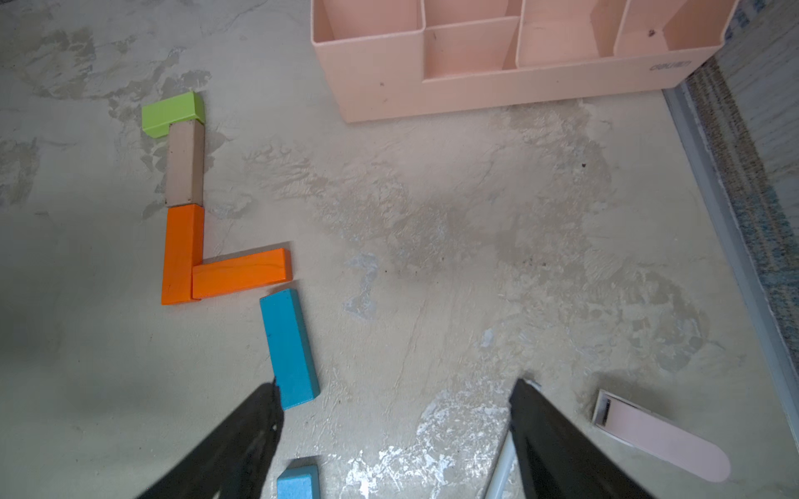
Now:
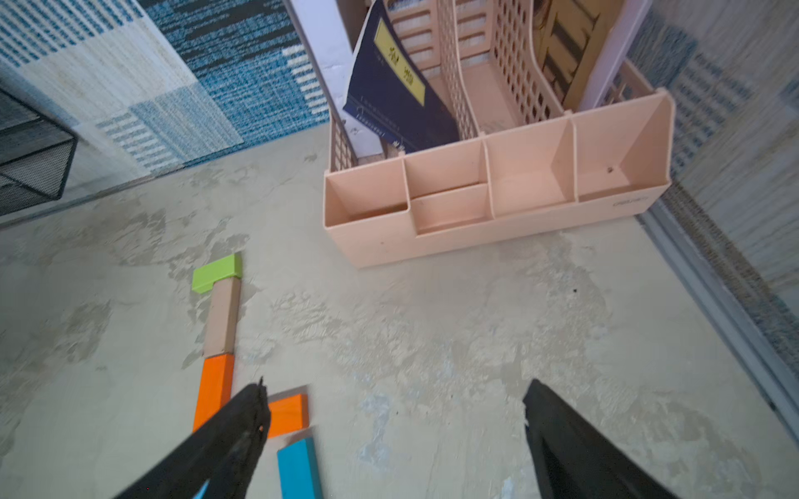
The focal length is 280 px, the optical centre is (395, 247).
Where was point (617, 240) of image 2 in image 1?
[638, 117]
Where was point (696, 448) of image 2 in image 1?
[661, 310]
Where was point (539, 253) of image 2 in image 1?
[553, 123]
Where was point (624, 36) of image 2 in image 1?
out of view
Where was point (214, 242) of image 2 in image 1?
[166, 78]
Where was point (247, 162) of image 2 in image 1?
out of view
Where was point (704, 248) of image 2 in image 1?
[715, 139]
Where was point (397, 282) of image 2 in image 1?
[392, 143]
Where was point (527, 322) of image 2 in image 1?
[529, 193]
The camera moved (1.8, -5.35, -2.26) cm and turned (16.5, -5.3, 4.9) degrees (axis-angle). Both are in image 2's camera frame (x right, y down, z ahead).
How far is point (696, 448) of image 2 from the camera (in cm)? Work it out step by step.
Match in image 1: (661, 310)
Lens distortion: small, but non-square pixels can throw off triangulation
Estimated depth ~ 21.4 cm
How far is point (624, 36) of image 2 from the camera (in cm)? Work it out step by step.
Match in image 1: out of view, so can't triangulate
Estimated depth ~ 21.3 cm
